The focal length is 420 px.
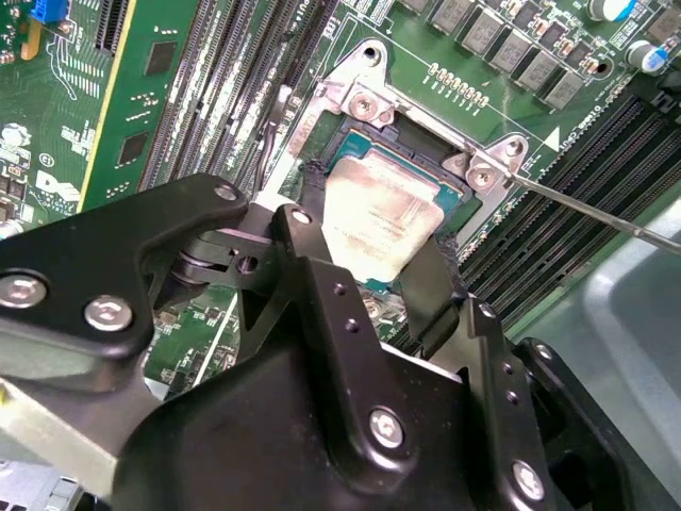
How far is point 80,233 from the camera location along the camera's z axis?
0.239 ft

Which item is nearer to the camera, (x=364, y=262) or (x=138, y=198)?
(x=138, y=198)

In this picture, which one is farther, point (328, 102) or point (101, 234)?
point (328, 102)

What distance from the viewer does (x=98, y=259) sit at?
0.07 metres

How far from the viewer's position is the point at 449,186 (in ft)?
0.47

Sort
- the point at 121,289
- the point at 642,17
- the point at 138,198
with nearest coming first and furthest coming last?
the point at 121,289 → the point at 138,198 → the point at 642,17

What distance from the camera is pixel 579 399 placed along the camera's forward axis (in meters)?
0.10

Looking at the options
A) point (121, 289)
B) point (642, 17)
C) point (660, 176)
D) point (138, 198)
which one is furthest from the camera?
point (660, 176)

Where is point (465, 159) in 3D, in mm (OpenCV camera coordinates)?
(42, -32, 141)

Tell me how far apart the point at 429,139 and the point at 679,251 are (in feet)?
0.25

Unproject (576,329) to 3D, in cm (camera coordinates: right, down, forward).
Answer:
(9.4, 3.0, 16.5)

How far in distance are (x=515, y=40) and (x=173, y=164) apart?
11.3 cm

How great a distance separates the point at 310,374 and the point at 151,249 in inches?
1.48

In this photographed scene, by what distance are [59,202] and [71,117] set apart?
3.7 centimetres

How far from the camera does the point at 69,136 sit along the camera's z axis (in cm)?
14.5

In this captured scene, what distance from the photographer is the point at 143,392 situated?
0.210 ft

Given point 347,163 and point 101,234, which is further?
point 347,163

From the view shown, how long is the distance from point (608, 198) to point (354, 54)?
0.330 ft

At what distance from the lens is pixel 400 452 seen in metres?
0.06

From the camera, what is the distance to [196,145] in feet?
0.46

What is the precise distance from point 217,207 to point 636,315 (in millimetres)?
146

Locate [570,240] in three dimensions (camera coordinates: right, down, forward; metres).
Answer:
(0.087, -0.005, 0.158)

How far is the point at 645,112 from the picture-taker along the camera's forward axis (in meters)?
0.13
